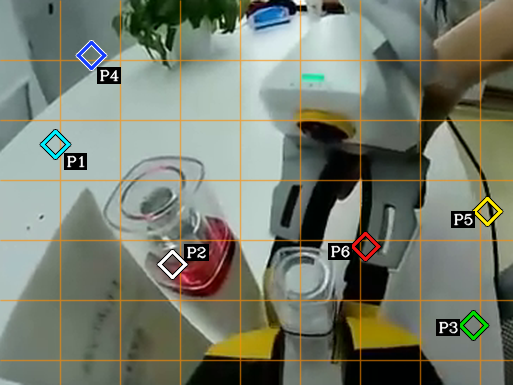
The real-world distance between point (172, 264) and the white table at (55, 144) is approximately 66.9 centimetres.
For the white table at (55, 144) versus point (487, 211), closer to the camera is the white table at (55, 144).
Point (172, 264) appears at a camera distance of 12.0 centimetres.
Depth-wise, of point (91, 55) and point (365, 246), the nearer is point (365, 246).
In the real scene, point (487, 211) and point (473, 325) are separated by 129.4 centimetres, point to point.
